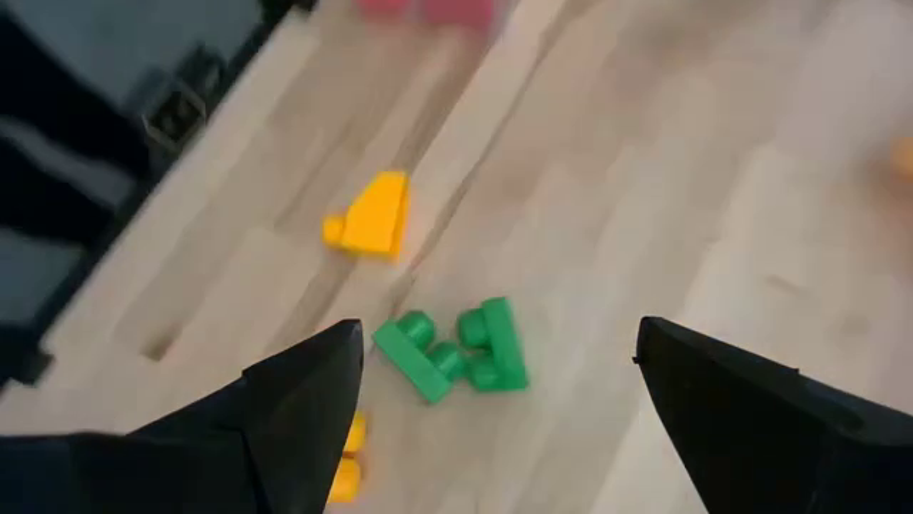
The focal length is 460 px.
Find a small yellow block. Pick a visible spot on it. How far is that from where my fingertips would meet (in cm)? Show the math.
Where the fingertips would meet: at (503, 337), depth ≈ 10.9 cm
Small yellow block: at (365, 230), depth ≈ 33.7 cm
Ahead = object depth − fingertip depth = 33.7 − 10.9 = 22.8 cm
Right of the fingertips ≈ -7.8 cm
Down from the fingertips ≈ -3.9 cm
Distance = √(ahead² + right² + down²) = √(22.8² + (-7.8)² + (-3.9)²) = 24.4 cm
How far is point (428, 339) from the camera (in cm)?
33.2
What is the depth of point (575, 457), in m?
0.322
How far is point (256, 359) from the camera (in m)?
0.346
